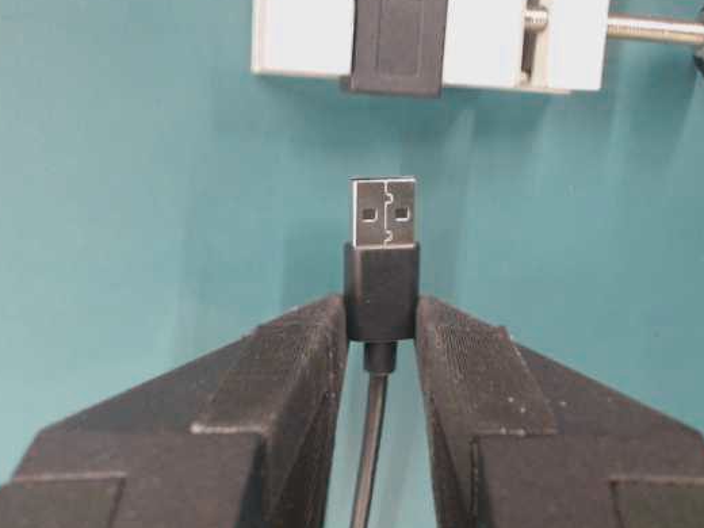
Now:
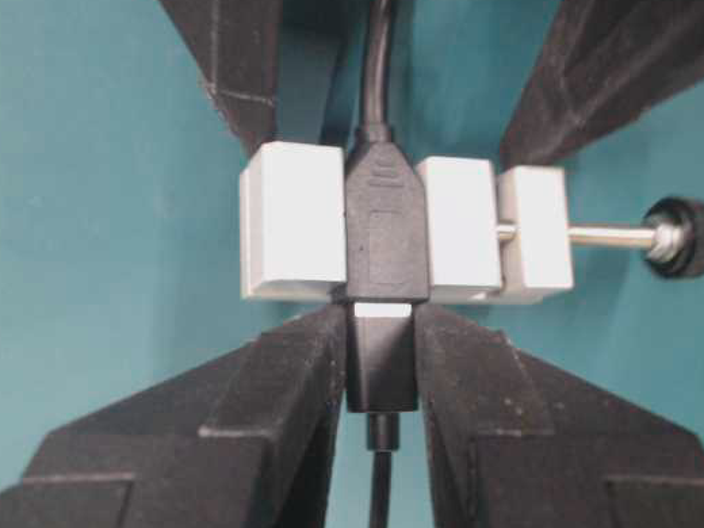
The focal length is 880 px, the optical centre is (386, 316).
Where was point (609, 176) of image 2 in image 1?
out of view
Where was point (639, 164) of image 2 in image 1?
out of view
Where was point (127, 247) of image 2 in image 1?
out of view
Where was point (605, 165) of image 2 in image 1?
out of view
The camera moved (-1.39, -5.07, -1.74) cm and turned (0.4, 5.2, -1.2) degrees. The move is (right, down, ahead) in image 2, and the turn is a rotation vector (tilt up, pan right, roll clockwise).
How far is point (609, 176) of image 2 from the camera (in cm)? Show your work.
Same point in image 1: out of view, so can't triangulate
Depth by eye ~ 19.0 cm
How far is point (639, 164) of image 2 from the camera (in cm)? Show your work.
Same point in image 1: out of view, so can't triangulate
Depth by eye ~ 19.2 cm
